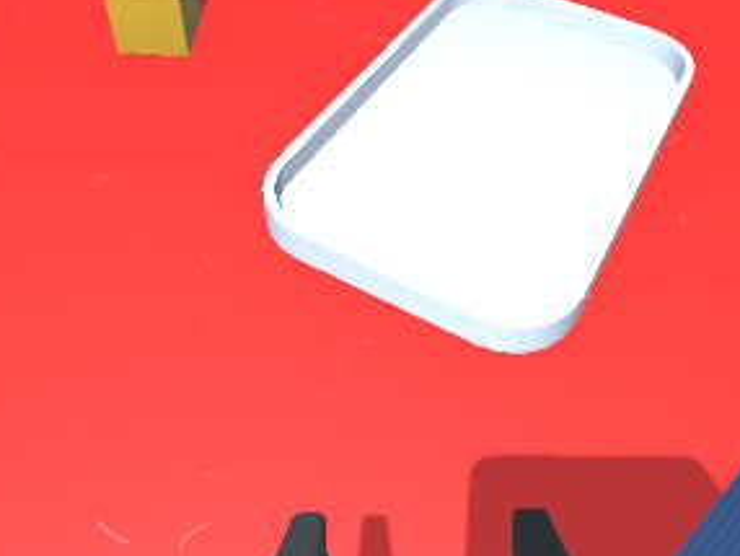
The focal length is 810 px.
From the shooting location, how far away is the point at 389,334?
0.971 feet

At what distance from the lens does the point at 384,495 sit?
0.260 m

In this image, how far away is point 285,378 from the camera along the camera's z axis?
0.285m

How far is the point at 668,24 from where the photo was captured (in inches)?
16.50

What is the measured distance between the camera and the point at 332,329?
29.7 cm

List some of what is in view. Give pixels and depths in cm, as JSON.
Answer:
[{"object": "cube", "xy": [153, 6], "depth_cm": 37.0}, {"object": "tray", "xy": [482, 161], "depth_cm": 34.7}]

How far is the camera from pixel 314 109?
1.216ft

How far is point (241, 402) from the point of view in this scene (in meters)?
0.279

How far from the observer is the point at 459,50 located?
0.396 meters

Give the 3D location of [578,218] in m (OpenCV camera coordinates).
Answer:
(0.085, -0.025, 0.327)

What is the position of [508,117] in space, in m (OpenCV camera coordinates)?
(0.064, -0.074, 0.365)
